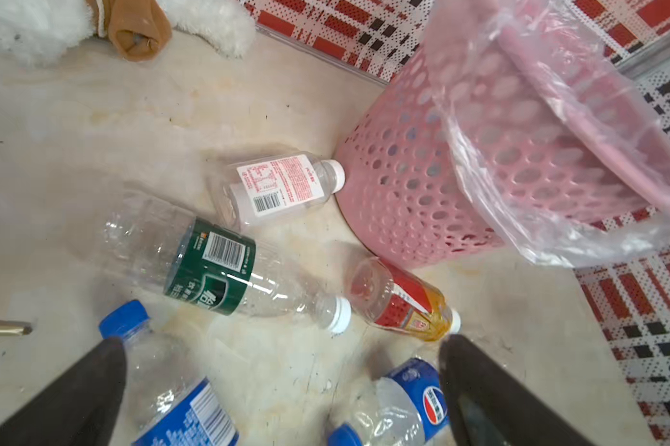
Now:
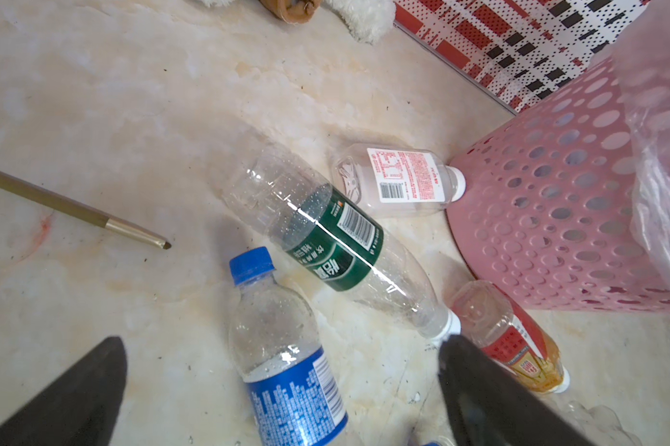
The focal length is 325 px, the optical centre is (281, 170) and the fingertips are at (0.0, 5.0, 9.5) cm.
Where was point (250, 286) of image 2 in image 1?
[124, 344]
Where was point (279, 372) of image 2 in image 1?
[154, 425]
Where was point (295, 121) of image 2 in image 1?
[168, 156]
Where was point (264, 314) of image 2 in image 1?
[138, 370]
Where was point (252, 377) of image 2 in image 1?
[134, 437]
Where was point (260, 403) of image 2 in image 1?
out of view
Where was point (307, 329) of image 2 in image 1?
[182, 371]
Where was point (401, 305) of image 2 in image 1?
[288, 309]
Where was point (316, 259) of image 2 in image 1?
[191, 295]
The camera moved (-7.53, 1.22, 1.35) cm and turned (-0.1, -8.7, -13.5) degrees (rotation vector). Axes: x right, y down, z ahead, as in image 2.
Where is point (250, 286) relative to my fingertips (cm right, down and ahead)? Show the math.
In image 1: (124, 344)
Lens distortion: small
Corrected for the turn = (124, 344) rotated by (0.1, 8.7, 13.5) degrees = (148, 299)
Disparity in x = 148 − 250 = -102 px
Pixels from centre = 148 − 281 = -133 px
Depth = (focal length × move right − pixels from centre × move ahead) / disparity = (325 × (-7.53) − (-133) × 1.35) / (-102) = (-2447.25 − (-179.55)) / (-102) = -2267.7 / (-102) = 22.2 cm
Right of the camera ≈ -2.2 cm
Down from the camera ≈ 7.4 cm
From the fingertips = (right, down, depth) − fingertips = (-2.2, 7.4, 22.2) − (0.0, 5.0, 9.5) = (-2.2, 2.4, 12.7) cm
Between the fingers? no
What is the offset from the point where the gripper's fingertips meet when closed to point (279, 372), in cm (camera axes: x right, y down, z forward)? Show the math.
In image 1: (154, 425)
Lens distortion: small
Corrected for the turn = (154, 425) rotated by (0.1, 8.7, 13.5) degrees = (156, 381)
Disparity in x = 156 − 279 = -123 px
Pixels from centre = 156 − 281 = -125 px
Depth = (focal length × move right − pixels from centre × move ahead) / disparity = (325 × (-7.53) − (-125) × 1.35) / (-123) = (-2447.25 − (-168.75)) / (-123) = -2278.5 / (-123) = 18.5 cm
Right of the camera ≈ -0.1 cm
Down from the camera ≈ 10.8 cm
From the fingertips = (right, down, depth) − fingertips = (-0.1, 10.8, 18.5) − (0.0, 5.0, 9.5) = (-0.1, 5.8, 9.0) cm
Between the fingers? no
